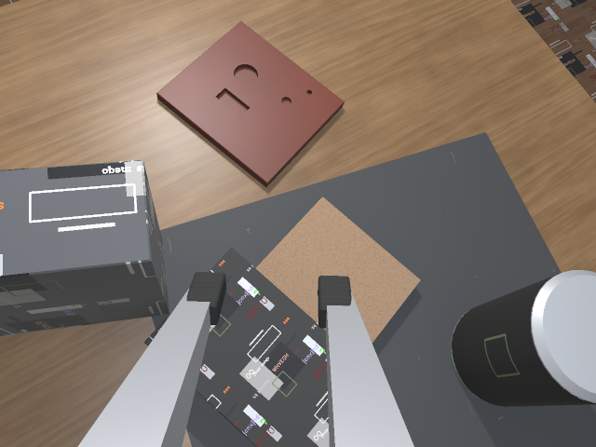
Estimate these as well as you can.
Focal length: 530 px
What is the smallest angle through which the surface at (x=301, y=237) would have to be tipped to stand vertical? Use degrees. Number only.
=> 90
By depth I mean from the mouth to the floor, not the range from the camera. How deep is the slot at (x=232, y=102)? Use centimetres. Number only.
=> 0.4
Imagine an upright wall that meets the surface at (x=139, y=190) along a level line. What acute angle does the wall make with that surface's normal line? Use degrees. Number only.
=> 2
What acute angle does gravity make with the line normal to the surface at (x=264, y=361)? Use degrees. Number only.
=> 10
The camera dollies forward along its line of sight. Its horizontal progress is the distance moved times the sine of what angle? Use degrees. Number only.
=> 22
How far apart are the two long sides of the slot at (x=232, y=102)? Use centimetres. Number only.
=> 1.2
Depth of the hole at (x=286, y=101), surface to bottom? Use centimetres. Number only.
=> 0.3
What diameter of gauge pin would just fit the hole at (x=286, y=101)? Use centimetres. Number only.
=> 0.8
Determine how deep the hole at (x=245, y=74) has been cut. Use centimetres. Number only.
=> 0.4
